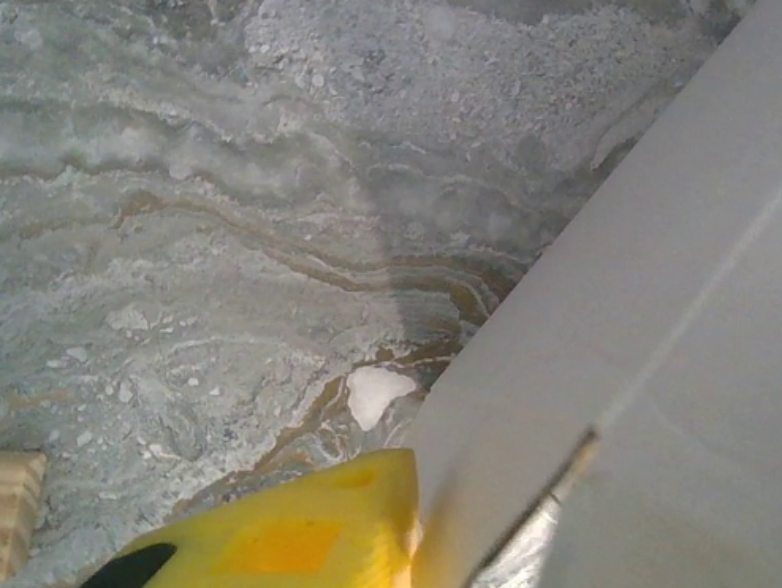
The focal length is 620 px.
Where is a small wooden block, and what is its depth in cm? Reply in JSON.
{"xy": [2, 512], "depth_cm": 15.5}
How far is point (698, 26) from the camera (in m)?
0.247
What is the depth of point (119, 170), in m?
0.183
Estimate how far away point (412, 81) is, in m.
0.211
